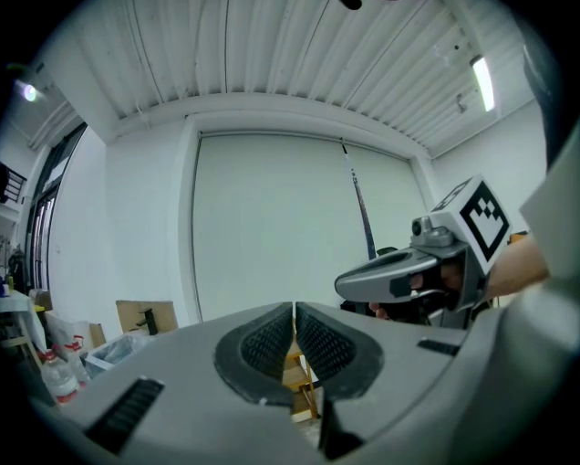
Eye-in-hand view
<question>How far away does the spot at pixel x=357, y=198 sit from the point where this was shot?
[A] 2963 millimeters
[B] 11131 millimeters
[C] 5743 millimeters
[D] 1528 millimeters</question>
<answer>D</answer>
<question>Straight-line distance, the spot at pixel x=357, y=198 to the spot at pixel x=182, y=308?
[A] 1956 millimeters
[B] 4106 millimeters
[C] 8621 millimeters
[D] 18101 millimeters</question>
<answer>A</answer>
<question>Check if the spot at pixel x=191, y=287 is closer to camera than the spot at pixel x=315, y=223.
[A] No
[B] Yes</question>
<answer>B</answer>
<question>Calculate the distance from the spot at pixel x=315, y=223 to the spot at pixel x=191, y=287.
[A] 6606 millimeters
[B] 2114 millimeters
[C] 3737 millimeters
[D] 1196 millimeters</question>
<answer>D</answer>
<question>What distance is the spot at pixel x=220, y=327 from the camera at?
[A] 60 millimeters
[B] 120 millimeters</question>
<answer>A</answer>
